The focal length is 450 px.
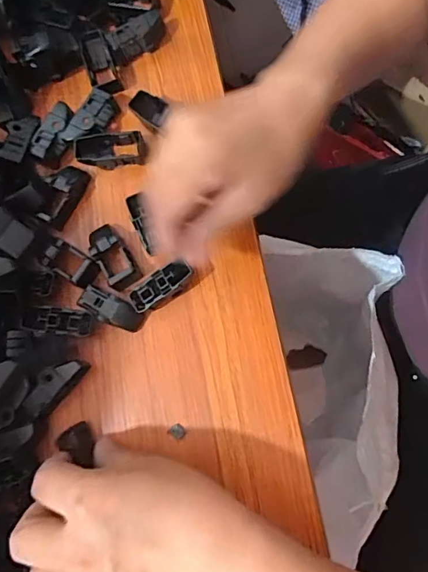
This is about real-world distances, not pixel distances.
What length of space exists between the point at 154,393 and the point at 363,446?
175 millimetres

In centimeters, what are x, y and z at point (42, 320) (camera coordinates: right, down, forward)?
(-11.3, 2.2, 32.4)

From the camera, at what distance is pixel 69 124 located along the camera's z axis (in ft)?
1.147

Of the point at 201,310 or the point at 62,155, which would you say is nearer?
the point at 201,310

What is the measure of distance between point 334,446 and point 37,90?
0.424 metres

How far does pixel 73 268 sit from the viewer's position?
337 mm

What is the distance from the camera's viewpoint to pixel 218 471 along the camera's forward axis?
0.301 m

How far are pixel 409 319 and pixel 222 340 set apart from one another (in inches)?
8.01

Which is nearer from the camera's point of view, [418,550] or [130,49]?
[130,49]

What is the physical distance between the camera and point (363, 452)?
363 millimetres

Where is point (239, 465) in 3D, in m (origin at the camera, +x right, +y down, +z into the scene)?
(0.018, 0.112, 0.299)

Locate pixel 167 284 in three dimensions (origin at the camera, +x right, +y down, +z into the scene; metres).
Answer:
(-0.030, -0.002, 0.313)

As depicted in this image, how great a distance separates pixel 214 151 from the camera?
21.9cm

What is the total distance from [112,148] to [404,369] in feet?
1.163

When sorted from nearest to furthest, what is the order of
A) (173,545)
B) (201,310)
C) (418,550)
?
(173,545), (201,310), (418,550)

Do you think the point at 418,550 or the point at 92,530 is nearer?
the point at 92,530

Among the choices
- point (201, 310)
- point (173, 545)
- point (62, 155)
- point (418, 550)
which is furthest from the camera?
point (418, 550)

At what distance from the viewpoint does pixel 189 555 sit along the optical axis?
0.229 meters

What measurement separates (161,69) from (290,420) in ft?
0.958

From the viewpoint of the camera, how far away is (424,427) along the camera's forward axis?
1.462 ft

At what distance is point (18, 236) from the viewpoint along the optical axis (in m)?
0.310

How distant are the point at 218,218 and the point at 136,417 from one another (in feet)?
0.499

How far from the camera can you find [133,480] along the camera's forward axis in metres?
0.250
